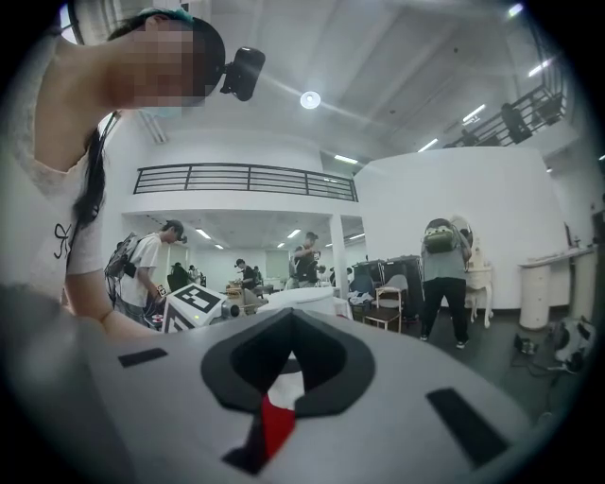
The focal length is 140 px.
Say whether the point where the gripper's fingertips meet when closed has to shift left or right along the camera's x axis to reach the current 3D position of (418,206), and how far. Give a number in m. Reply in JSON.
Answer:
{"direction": "right", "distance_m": 2.105}

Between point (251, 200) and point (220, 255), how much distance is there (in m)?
3.525

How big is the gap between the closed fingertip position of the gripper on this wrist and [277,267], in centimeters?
591.7

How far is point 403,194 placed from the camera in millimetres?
2383

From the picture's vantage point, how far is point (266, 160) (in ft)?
10.476

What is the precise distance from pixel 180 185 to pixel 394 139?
6.310 metres

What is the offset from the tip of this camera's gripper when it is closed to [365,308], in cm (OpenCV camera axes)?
(92.8, 90.2, 172.6)

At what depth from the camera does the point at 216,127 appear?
9.347ft

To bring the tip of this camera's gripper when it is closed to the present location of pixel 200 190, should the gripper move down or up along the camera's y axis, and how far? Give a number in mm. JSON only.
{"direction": "up", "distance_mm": 1148}

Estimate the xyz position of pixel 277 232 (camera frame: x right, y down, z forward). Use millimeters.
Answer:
(-744, -308, 4518)

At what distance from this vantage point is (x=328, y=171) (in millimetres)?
3998

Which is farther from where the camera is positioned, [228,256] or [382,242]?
[228,256]

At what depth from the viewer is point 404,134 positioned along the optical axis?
343.2 centimetres

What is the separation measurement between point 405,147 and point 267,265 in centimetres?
694.2

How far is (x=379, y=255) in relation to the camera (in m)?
2.959

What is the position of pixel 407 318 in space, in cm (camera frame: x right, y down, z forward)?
(162.0, 115.7, 171.6)

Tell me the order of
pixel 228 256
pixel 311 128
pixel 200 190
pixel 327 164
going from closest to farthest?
pixel 200 190
pixel 311 128
pixel 327 164
pixel 228 256

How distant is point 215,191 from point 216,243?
281.5cm

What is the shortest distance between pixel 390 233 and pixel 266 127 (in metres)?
4.075

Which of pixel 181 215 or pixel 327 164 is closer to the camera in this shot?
pixel 181 215

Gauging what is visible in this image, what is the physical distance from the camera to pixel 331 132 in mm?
3534

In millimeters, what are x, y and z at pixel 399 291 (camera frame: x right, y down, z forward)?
(1219, 618, 1514)

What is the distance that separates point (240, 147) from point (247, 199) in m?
1.500

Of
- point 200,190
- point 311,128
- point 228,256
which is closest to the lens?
point 200,190

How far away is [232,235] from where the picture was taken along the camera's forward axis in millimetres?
4499

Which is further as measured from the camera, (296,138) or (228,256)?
(228,256)

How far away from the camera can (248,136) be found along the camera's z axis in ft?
10.299
